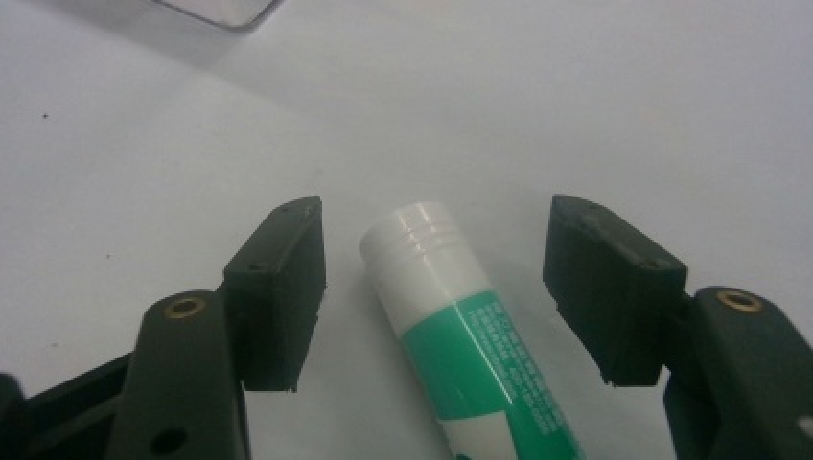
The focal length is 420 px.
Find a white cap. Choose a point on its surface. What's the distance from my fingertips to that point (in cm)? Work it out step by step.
Where the fingertips would meet: at (438, 254), depth: about 11.2 cm
White cap: at (424, 271), depth: about 9.5 cm
Ahead = object depth - fingertip depth = 9.5 - 11.2 = -1.7 cm
Right of the fingertips: about -0.5 cm
Down from the fingertips: about 0.3 cm
Distance = sqrt(ahead^2 + right^2 + down^2) = sqrt((-1.7)^2 + (-0.5)^2 + 0.3^2) = 1.8 cm
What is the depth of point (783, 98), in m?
0.154
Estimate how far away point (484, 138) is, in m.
0.142
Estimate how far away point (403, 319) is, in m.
0.096
